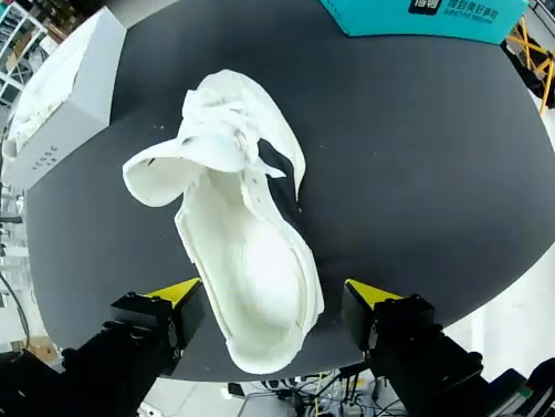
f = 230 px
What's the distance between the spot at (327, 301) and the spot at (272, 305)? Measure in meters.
~0.089 m

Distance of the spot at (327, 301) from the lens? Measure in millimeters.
~231 mm

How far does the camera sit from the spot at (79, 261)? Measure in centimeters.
~28.7 cm

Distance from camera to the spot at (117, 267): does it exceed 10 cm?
yes

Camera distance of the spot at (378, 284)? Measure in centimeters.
~22.6 cm

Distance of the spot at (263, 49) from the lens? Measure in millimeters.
~277 mm

